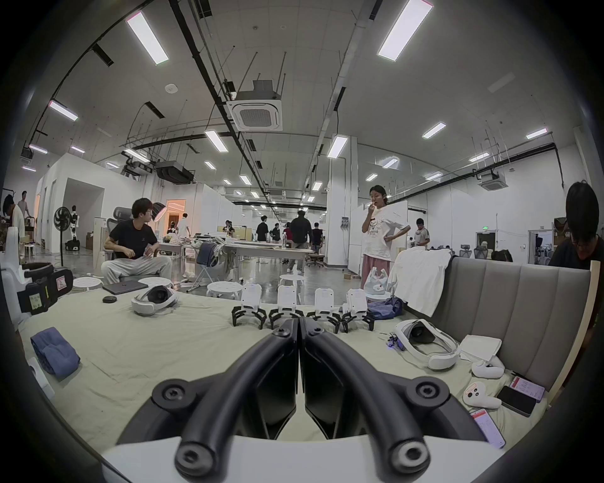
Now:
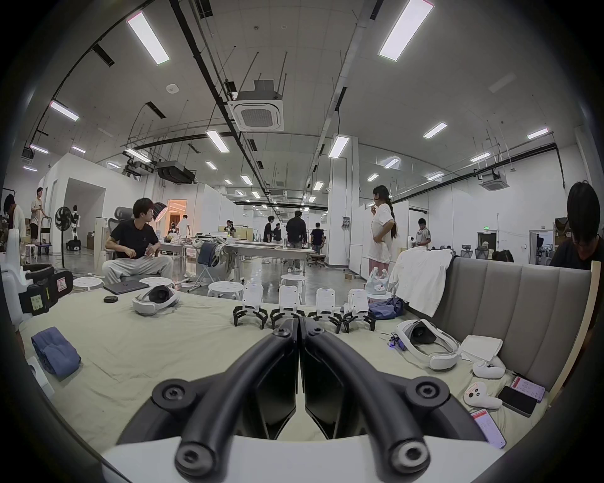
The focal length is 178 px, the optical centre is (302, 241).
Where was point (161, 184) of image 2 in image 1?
[160, 184]
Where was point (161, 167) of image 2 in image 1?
[160, 167]
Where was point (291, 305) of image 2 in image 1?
[290, 305]
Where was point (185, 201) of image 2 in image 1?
[184, 201]
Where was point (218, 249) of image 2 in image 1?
[217, 249]
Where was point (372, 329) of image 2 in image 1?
[371, 329]
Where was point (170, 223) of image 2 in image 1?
[169, 223]
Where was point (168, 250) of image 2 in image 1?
[167, 250]
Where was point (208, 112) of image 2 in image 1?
[207, 112]
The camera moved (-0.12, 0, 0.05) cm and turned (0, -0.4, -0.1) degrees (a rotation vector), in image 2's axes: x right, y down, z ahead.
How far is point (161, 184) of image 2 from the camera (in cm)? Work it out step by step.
Match in image 1: (160, 184)
Lens distortion: too large to triangulate
Depth ≈ 602.6 cm
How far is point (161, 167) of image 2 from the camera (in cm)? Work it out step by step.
Match in image 1: (160, 167)
Lens distortion: too large to triangulate
Depth ≈ 502.4 cm
